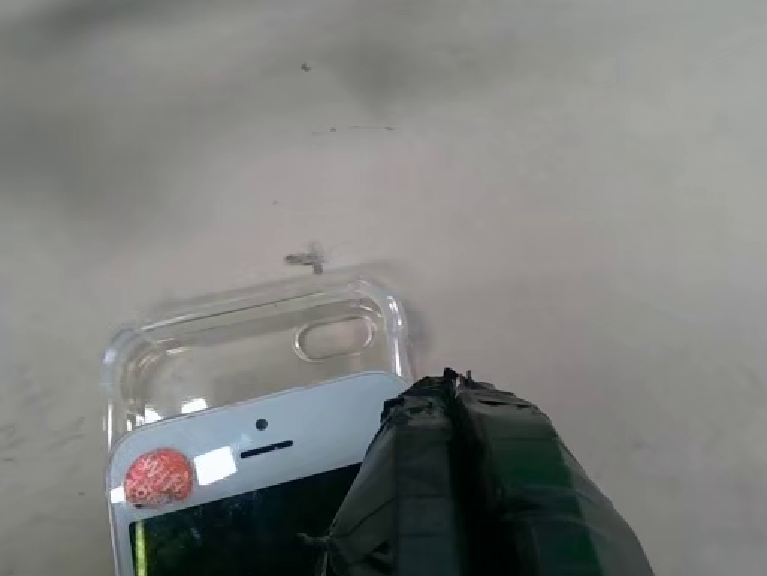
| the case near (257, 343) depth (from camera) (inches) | 4.9 |
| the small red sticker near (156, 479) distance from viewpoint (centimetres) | 10.1 |
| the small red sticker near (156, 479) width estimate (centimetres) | 1.2 |
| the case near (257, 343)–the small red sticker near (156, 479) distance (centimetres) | 3.6 |
